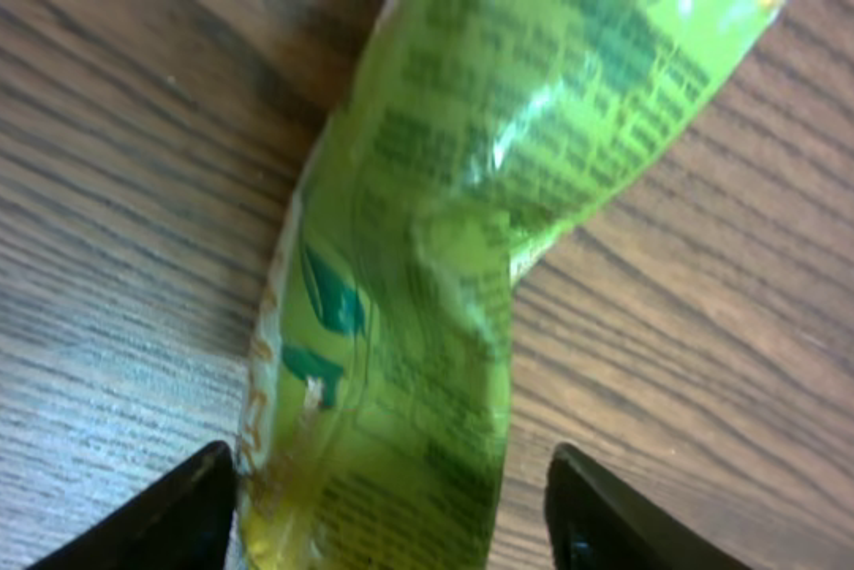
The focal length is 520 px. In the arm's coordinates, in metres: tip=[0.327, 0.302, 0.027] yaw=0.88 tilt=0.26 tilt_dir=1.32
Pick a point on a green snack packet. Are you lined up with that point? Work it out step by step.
Green snack packet: at (525, 97)
Spot straight below the gripper: (388, 471)
Offset right in the image ≈ 0.020 m
Offset up in the image ≈ 0.065 m
Image right, in the arm's axes = (cos(yaw), sin(yaw)) = (cos(0.88), sin(0.88)) = (0.637, 0.771)
Image up, in the arm's axes = (-sin(yaw), cos(yaw)) = (-0.771, 0.637)
Move = offset right · image right + offset up · image up = 0.020 · (0.637, 0.771) + 0.065 · (-0.771, 0.637) = (-0.037, 0.057) m
New position = tip + move = (0.327, 0.302) + (-0.037, 0.057) = (0.290, 0.359) m
Length of the move = √((-0.037)² + 0.057²) = 0.068 m
Lined up (within 0.02 m)? 0.068 ≥ 0.02, so no
